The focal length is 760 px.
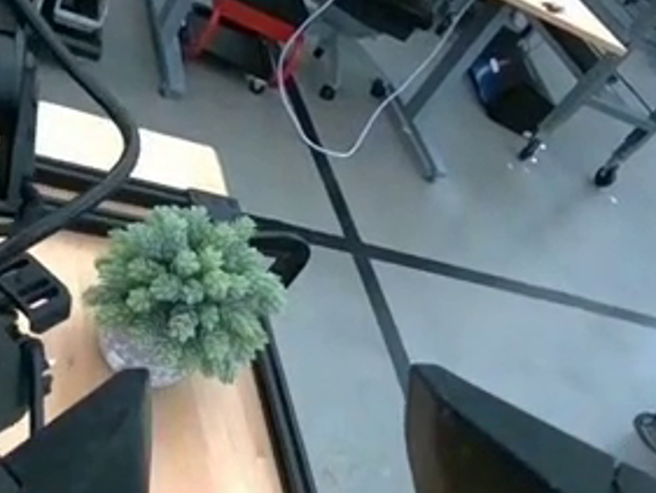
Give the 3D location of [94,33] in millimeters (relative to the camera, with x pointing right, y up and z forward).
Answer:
(-772, 703, 2418)

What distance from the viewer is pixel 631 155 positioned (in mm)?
4400

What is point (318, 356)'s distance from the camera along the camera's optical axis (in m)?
2.111

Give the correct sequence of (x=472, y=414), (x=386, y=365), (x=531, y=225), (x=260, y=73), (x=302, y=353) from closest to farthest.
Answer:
(x=472, y=414)
(x=302, y=353)
(x=386, y=365)
(x=260, y=73)
(x=531, y=225)

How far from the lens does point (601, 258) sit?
141.51 inches

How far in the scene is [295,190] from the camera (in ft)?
8.599

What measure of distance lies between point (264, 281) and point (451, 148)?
10.188 ft

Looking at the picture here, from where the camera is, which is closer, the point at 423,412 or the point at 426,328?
the point at 423,412

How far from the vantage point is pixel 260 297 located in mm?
574

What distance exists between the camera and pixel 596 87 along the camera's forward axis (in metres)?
3.607

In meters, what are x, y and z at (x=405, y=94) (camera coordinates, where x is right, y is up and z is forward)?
(0.330, 0.684, 3.530)

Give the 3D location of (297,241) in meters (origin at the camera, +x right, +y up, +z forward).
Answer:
(-0.034, 0.004, 0.790)

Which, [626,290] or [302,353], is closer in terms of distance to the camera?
[302,353]

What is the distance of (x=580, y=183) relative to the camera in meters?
4.103

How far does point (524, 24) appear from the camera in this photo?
4.468m

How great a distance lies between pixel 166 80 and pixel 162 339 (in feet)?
7.314

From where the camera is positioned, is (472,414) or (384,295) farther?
(384,295)

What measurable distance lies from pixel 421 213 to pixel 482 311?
481mm

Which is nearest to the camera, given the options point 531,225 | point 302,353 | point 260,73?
point 302,353

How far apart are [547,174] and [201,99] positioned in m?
2.000

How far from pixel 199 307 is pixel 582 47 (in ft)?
12.048

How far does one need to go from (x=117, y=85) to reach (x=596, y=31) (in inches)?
69.40

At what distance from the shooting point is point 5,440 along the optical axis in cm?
50.5
